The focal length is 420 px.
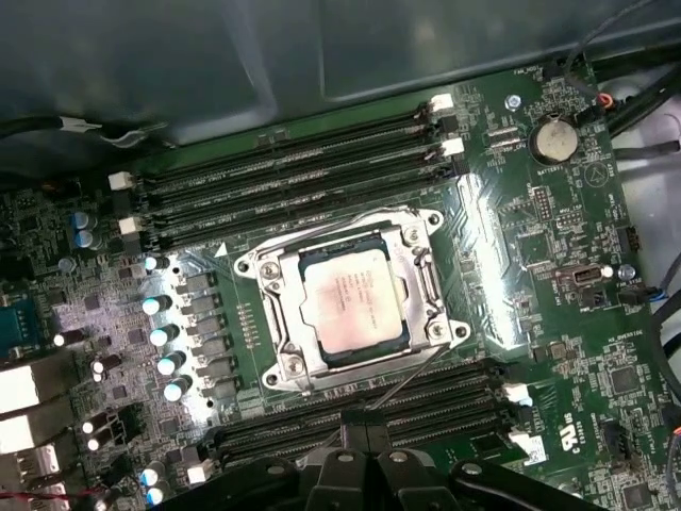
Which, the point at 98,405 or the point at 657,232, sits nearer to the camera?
the point at 98,405

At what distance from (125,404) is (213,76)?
0.16 m

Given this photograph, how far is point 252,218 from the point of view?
199 mm

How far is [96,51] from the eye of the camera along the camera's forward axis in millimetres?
119

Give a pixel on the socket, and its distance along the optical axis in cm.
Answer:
[351, 297], 19.6 cm

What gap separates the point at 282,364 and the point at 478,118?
0.15 meters

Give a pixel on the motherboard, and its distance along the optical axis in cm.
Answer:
(553, 213), 20.7 cm

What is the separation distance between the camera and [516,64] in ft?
0.67

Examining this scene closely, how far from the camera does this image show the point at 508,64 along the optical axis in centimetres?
20.2

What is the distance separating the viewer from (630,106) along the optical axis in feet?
0.71

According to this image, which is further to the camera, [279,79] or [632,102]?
[632,102]

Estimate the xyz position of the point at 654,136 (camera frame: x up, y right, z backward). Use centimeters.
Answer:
(6.6, 17.1, -22.5)

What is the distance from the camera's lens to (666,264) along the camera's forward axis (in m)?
0.22

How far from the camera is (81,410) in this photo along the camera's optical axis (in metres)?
0.20

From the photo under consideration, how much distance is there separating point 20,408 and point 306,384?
121mm

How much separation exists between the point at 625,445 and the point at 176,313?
0.754ft

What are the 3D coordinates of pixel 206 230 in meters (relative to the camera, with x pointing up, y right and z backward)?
(0.014, -0.062, -0.199)

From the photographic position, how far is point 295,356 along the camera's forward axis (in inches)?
7.81

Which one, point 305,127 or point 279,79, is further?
point 305,127
